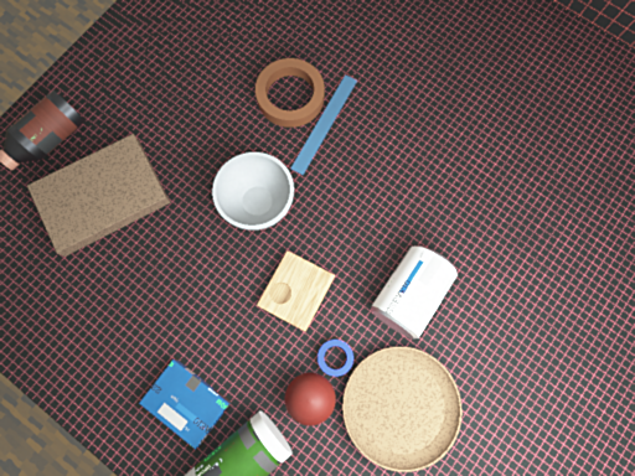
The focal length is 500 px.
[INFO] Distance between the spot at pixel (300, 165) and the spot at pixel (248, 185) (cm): 9 cm
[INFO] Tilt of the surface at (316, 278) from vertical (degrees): 90°
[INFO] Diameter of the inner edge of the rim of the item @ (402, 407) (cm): 15 cm
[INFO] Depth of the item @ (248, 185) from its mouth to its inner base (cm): 5 cm
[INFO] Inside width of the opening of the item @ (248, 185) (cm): 10 cm
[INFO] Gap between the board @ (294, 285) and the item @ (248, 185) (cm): 4 cm
